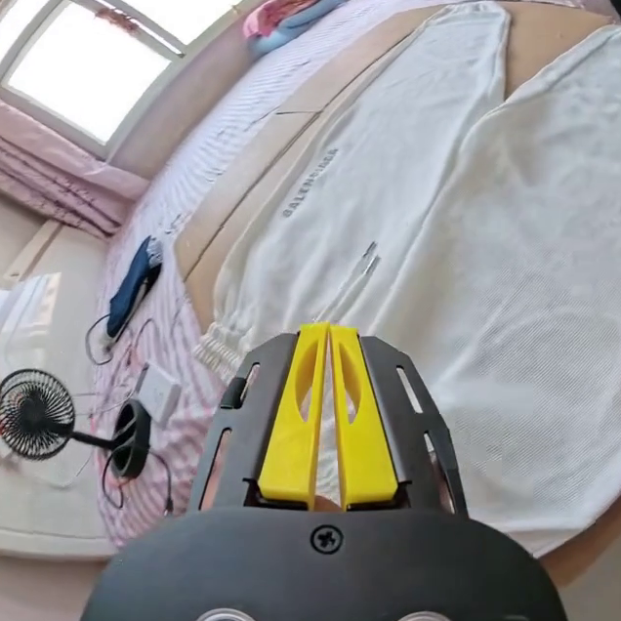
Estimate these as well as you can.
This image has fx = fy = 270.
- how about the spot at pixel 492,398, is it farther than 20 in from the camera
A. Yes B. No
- B
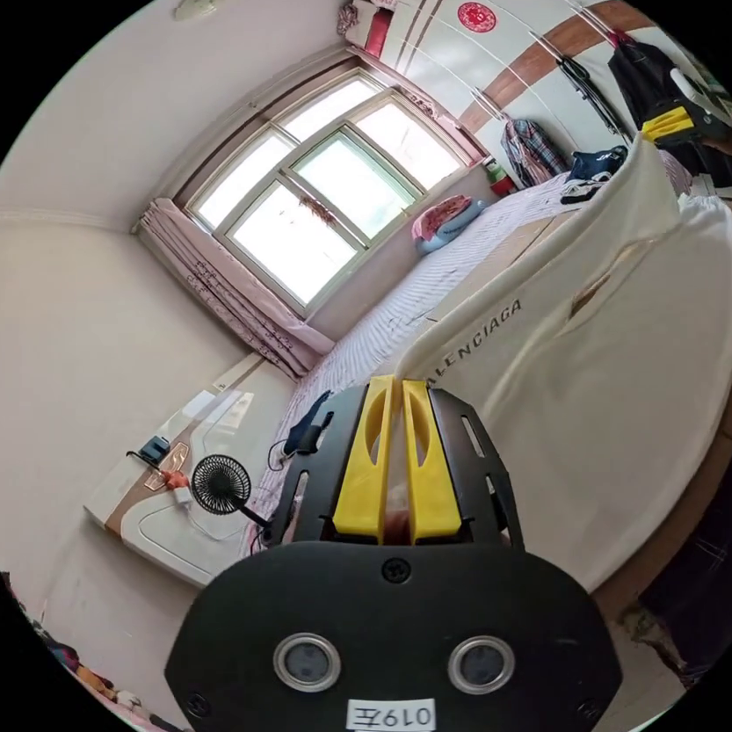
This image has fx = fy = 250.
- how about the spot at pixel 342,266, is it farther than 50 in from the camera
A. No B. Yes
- B
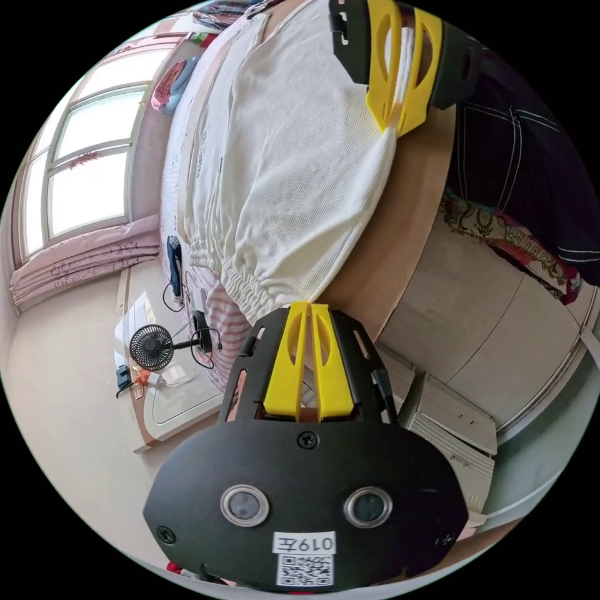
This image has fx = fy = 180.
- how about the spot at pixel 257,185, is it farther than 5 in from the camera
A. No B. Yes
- B
